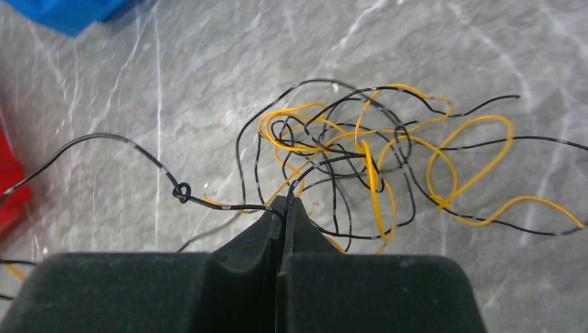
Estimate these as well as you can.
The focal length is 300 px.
The TCP must translate sideways to align with the red bin seen at column 11, row 169, by 28.0 cm to the left.
The z-distance from the camera to the red bin seen at column 11, row 169 is 29.5 cm.
Relative to the jaws, the side-to-side position of the blue bin seen at column 66, row 15 is 18.1 cm to the left.
